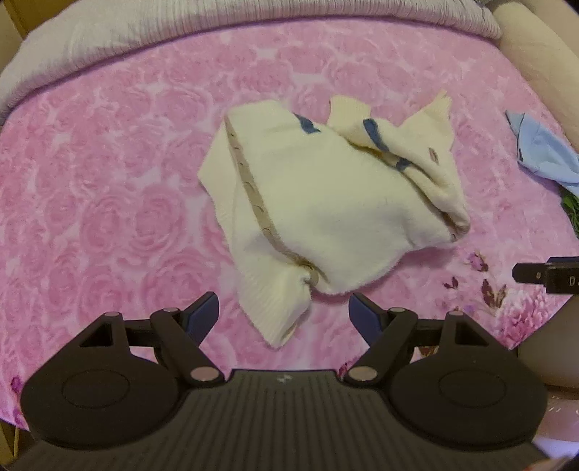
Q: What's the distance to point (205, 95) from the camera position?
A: 48.2 centimetres
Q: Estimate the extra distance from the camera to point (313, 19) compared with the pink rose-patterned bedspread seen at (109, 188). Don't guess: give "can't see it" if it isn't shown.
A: 18.5 centimetres
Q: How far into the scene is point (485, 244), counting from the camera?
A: 38.7 centimetres
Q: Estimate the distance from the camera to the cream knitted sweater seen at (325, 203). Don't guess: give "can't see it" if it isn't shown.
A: 30.2 centimetres
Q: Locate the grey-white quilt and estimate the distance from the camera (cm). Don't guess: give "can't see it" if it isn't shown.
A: (215, 23), 54.2 centimetres
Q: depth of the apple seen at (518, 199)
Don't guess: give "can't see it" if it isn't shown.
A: can't see it
